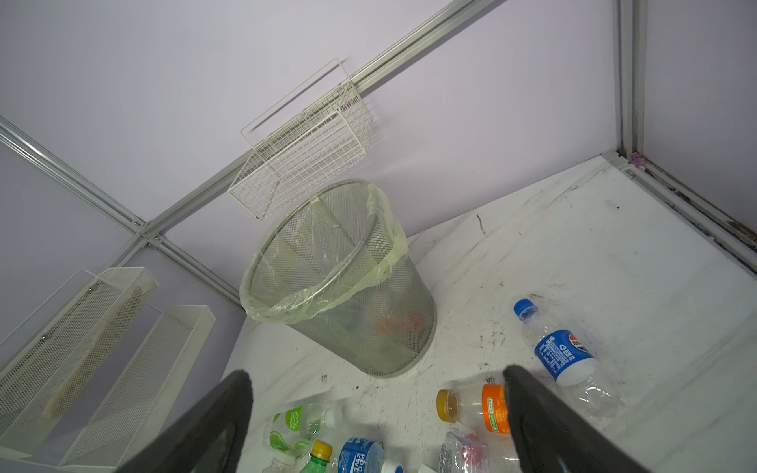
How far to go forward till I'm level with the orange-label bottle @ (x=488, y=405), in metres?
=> roughly 0.153 metres
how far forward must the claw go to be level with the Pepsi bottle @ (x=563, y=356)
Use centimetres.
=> roughly 17.0 centimetres
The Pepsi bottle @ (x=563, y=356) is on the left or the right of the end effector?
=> right
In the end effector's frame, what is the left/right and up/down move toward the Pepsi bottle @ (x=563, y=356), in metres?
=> right 0.244 metres, down 0.201 metres
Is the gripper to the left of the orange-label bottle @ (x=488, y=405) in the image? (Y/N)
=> Y
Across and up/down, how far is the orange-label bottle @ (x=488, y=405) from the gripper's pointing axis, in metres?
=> right 0.154 metres, down 0.266 metres
